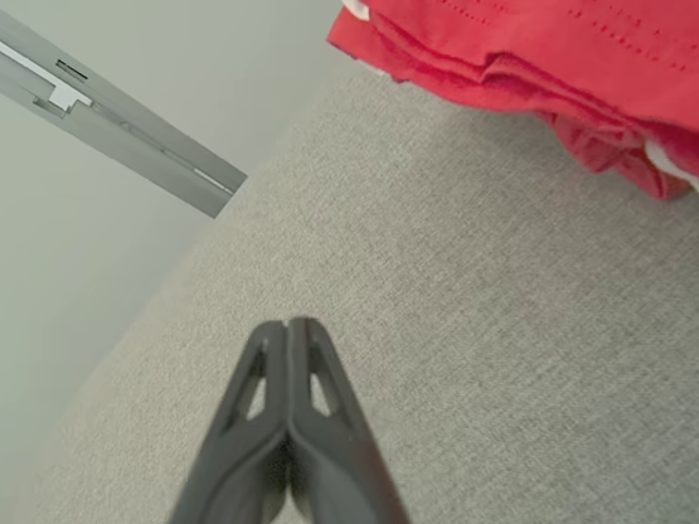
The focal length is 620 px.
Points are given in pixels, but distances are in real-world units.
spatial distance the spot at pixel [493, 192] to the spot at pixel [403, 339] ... 2.5 in.
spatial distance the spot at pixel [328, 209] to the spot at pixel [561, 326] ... 5.9 in.
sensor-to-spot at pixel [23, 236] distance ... 25.7 in.
